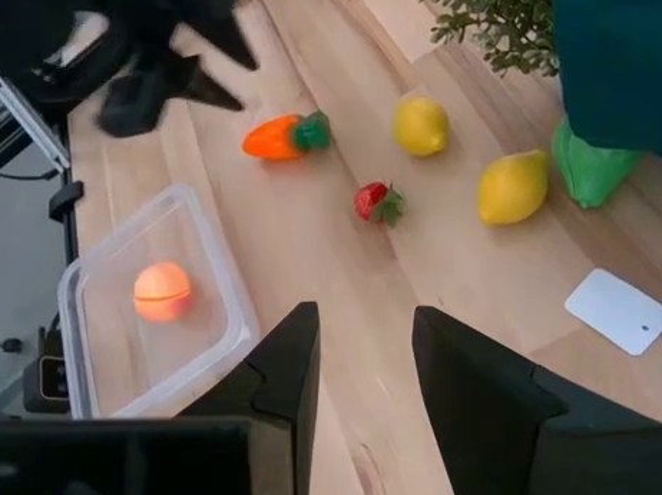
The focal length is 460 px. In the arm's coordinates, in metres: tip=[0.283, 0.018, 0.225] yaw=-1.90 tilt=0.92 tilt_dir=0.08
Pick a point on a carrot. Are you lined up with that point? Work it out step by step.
Carrot: at (282, 136)
Going straight down, the gripper lands at: (502, 417)
Gap right in the picture ≈ -0.142 m
Gap up in the picture ≈ 0.245 m
Picture right, in the arm's axes = (cos(yaw), sin(yaw)) = (cos(-1.90), sin(-1.90)) = (-0.323, -0.946)
Picture up, in the arm's axes = (-sin(yaw), cos(yaw)) = (0.946, -0.323)
Move = gap right × picture right + gap up × picture up = -0.142 × (-0.323, -0.946) + 0.245 × (0.946, -0.323) = (0.278, 0.055) m
New position = tip + move = (0.283, 0.018) + (0.278, 0.055) = (0.561, 0.073) m
Distance to move = √(0.278² + 0.055²) = 0.283 m
Lined up (within 0.02 m)? 0.283 ≥ 0.02, so no
